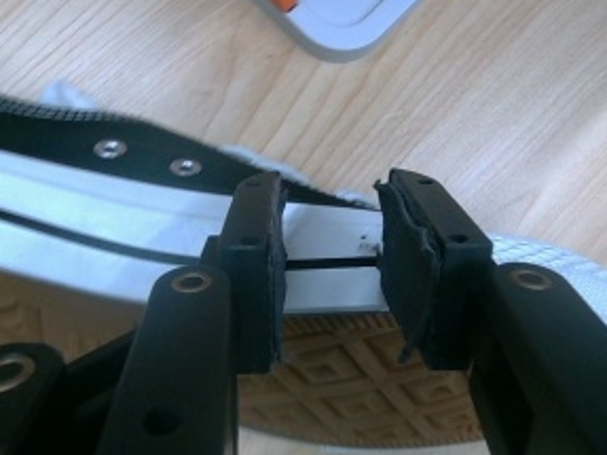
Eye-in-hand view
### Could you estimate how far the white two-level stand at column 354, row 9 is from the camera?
Estimated at 18.2 centimeters.

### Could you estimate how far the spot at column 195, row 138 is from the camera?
Estimated at 17.8 centimeters.

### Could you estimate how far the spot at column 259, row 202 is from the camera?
Estimated at 9.7 centimeters.

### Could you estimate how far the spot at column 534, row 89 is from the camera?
Estimated at 19.4 centimeters.

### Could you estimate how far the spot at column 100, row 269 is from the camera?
Estimated at 11.3 centimeters.

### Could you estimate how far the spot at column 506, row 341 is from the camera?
Estimated at 7.0 centimeters.

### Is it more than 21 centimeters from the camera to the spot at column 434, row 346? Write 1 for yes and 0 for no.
0

